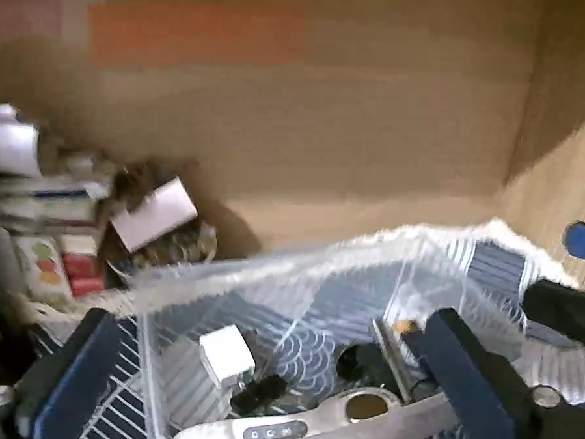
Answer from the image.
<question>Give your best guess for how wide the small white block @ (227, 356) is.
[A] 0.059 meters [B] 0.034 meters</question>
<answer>B</answer>
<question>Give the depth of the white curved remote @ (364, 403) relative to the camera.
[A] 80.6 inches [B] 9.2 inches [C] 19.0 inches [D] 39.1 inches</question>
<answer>B</answer>
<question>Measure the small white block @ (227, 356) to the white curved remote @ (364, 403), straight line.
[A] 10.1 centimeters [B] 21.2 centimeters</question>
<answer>A</answer>
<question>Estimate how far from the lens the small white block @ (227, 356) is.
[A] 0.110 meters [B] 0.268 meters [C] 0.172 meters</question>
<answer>B</answer>
